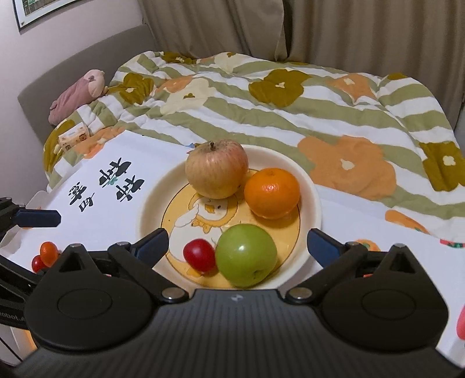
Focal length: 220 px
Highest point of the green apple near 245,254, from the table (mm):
64
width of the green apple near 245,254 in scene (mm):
50
